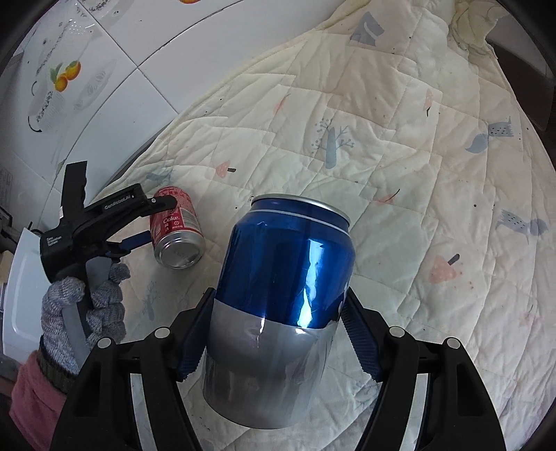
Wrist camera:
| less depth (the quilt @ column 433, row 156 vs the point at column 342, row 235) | The point at column 342, row 235. |
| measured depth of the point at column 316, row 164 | 9.3 inches. |
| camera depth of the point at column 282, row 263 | 3.4 inches. |
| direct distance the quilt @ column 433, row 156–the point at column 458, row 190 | 1.9 inches. |
